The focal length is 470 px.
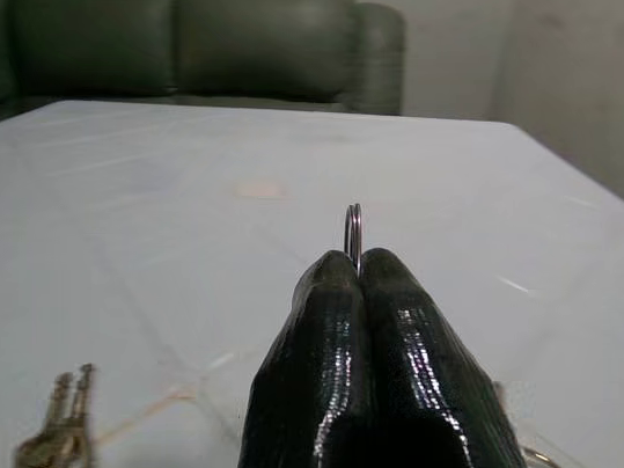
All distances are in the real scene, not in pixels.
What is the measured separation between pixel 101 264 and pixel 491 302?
244 mm

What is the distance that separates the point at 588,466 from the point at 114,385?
0.197 m

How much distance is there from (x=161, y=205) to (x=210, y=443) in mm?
246

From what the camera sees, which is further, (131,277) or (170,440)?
(131,277)

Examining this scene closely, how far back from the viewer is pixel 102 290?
27.1 cm

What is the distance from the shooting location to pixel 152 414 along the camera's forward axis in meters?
0.192

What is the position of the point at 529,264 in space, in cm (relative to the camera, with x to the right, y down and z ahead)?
(15.3, 2.1, 32.8)

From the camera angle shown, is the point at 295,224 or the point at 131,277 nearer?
the point at 131,277

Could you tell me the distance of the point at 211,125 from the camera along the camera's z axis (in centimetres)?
79.0

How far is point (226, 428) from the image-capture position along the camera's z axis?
19.0cm

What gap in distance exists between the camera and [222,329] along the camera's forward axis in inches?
9.64

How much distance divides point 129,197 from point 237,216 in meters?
0.100

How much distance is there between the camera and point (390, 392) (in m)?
0.061

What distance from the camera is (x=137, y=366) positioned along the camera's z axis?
216 millimetres

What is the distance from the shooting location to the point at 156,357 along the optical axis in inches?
8.76

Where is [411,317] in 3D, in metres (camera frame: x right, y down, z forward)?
(0.014, 0.012, 0.067)

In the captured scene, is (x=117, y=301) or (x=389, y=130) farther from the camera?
(x=389, y=130)

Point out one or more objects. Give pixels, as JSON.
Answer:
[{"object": "thin metal ring", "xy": [352, 231]}]
